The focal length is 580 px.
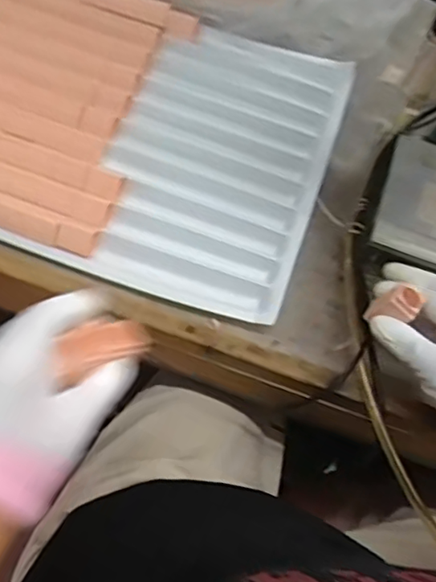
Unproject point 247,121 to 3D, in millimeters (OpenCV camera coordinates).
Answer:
(28, -164, 593)

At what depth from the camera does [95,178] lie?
1.689 feet

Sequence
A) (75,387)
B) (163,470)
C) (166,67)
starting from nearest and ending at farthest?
(75,387) → (163,470) → (166,67)

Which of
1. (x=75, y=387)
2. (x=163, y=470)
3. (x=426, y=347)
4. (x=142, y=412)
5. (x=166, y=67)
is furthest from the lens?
(x=166, y=67)

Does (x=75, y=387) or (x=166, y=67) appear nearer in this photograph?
(x=75, y=387)

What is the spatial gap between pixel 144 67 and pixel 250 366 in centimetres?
31.3

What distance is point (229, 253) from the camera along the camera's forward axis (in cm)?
52.3

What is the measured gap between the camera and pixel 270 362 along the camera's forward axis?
1.535ft

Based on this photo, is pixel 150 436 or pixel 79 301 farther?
pixel 150 436

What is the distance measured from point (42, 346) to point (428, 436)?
333 mm

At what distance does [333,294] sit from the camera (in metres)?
0.530

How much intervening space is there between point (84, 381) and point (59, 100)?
335mm

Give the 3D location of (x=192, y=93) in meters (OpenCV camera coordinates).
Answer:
(-0.027, -0.191, 0.591)

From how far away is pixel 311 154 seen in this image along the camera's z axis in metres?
0.585

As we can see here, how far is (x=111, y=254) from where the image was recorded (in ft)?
1.638

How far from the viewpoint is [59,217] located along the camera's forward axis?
495mm

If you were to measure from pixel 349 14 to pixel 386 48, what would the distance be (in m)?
0.054

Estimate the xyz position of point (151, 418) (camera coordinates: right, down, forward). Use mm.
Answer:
(-61, 117, 520)

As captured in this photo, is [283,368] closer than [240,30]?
Yes

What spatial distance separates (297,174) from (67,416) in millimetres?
360

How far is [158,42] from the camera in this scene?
60.3 centimetres

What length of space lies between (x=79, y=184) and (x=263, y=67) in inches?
9.22

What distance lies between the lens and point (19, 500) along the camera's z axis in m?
0.265
